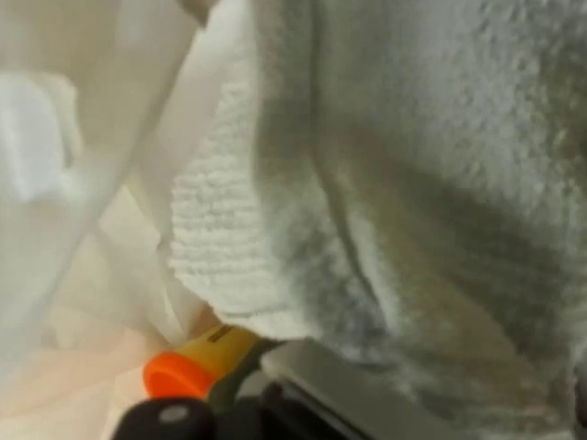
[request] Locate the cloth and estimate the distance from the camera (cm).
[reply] (431, 76), 14.8 cm
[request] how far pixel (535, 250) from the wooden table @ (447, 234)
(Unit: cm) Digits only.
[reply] no wooden table visible
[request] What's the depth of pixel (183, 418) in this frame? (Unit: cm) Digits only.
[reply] 10.4
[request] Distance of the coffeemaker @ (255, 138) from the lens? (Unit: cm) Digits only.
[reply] coffeemaker not found
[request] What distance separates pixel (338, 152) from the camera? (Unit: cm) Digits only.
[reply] 15.6
